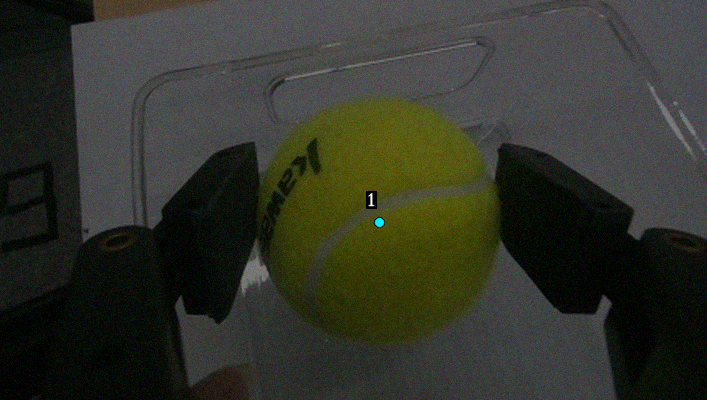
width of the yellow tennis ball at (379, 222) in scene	5.5 centimetres
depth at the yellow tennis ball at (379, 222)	6.6 centimetres
